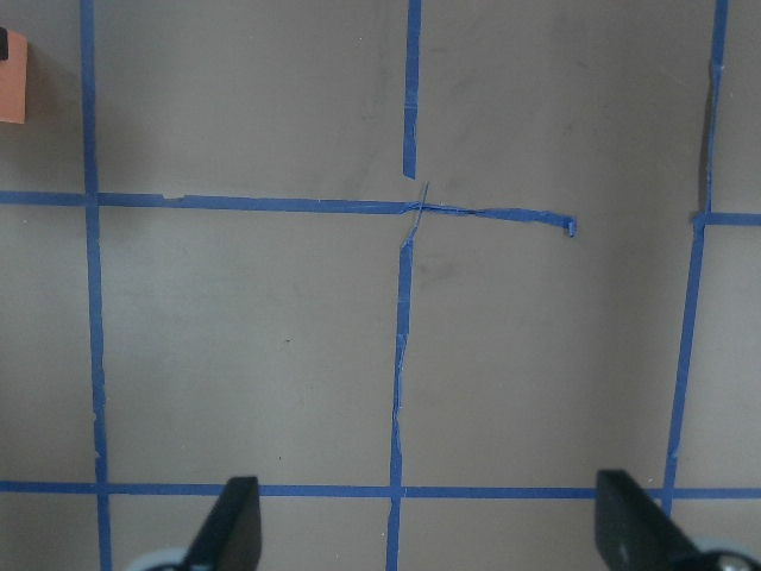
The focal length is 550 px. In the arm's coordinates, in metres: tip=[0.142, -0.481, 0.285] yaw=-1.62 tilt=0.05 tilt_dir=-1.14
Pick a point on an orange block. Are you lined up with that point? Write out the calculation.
Orange block: pixel (12, 110)
Spot straight below the gripper: (384, 330)
Error right in the image ≈ -0.258 m
Error up in the image ≈ 0.170 m
Image right, in the arm's axes = (cos(yaw), sin(yaw)) = (cos(-1.62), sin(-1.62)) = (-0.049, -0.999)
Image up, in the arm's axes = (-sin(yaw), cos(yaw)) = (0.999, -0.049)
Move = error right · image right + error up · image up = -0.258 · (-0.049, -0.999) + 0.170 · (0.999, -0.049) = (0.182, 0.249) m
Target = tip + move = (0.142, -0.481) + (0.182, 0.249) = (0.324, -0.232) m
Distance to move = √(0.182² + 0.249²) = 0.308 m
Lined up (within 0.02 m)? 0.308 ≥ 0.02, so no
